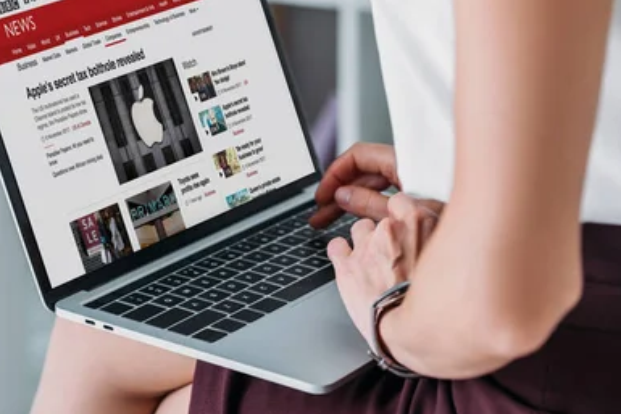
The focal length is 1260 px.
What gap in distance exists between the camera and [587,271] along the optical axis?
0.79 m

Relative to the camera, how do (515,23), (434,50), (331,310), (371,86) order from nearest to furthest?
1. (515,23)
2. (434,50)
3. (331,310)
4. (371,86)

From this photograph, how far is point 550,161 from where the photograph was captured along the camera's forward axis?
668 mm

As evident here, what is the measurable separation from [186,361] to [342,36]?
1.25 meters

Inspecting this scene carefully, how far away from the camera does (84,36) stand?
1.10m

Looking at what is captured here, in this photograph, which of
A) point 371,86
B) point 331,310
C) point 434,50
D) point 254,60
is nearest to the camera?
point 434,50

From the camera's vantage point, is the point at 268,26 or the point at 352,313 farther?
the point at 268,26

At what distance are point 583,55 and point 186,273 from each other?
0.53 meters

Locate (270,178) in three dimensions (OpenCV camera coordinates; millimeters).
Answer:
(-39, -28, 1226)

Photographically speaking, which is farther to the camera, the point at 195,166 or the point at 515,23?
the point at 195,166

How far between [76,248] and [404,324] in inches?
14.8

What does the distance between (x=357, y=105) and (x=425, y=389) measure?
136 centimetres

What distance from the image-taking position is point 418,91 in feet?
2.87

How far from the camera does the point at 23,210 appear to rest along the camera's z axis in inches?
41.1

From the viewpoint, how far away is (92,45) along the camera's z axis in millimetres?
1098

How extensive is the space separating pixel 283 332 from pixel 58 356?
0.76 feet

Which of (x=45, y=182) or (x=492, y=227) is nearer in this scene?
(x=492, y=227)

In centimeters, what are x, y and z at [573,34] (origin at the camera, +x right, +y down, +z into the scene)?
(14, -9, 65)

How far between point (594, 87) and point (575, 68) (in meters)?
0.02

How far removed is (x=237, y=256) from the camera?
1.14 metres

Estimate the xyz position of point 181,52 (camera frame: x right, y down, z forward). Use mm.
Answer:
(-119, -143, 1155)

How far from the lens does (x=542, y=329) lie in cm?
72

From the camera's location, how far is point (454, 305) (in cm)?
73
